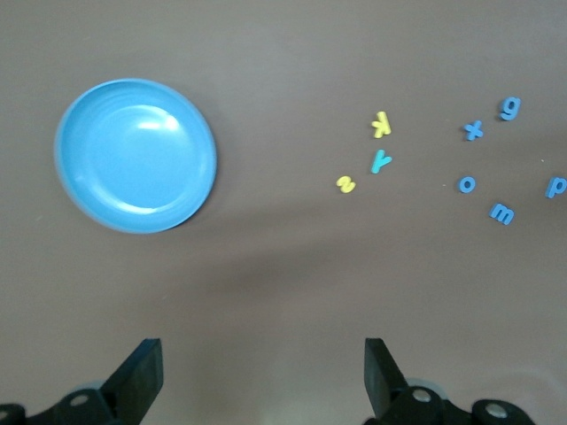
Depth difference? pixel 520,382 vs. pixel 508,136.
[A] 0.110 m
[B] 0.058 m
A
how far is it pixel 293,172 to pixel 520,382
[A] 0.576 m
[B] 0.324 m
A
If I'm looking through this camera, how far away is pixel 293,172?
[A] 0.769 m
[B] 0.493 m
B
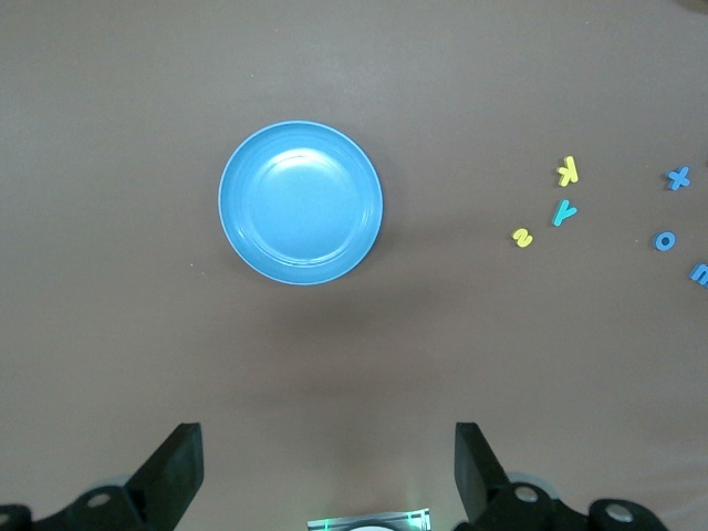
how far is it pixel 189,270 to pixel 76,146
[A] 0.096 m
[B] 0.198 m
B
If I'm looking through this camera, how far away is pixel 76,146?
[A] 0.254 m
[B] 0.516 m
B
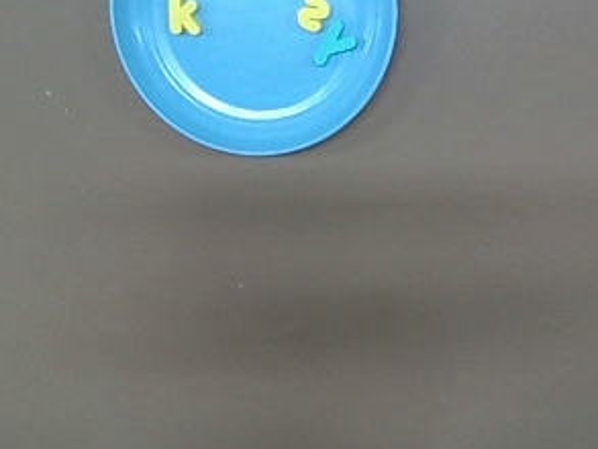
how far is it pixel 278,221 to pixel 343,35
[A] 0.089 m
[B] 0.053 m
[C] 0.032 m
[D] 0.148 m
D
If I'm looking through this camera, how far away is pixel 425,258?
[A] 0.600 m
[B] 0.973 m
A
